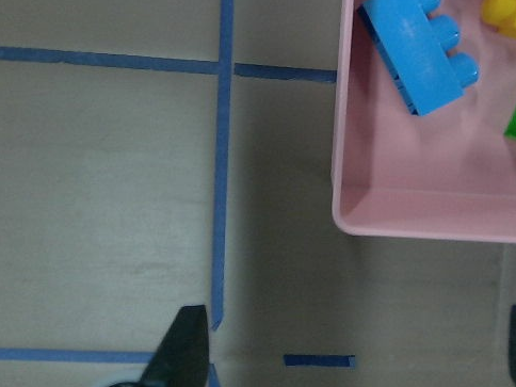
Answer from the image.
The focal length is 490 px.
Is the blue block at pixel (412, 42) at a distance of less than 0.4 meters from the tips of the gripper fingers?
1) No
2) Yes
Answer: 2) Yes
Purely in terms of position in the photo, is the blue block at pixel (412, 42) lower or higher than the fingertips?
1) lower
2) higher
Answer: 2) higher
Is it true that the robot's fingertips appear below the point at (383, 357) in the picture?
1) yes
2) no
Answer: 2) no
